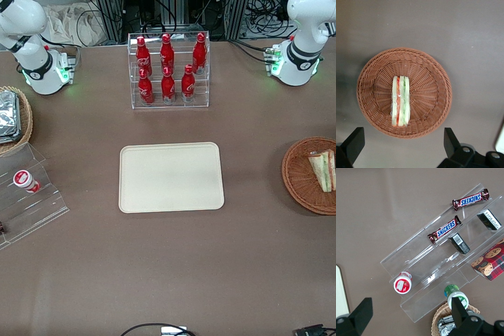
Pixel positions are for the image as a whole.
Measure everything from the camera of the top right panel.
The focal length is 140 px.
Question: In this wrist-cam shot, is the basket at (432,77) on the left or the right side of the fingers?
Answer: Right

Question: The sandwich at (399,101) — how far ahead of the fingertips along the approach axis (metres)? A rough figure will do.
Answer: Approximately 0.22m

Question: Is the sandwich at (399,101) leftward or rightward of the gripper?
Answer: Left

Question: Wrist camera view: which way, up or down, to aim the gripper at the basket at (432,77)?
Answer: Up

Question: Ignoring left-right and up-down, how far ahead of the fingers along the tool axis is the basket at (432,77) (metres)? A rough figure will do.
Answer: Approximately 0.28m

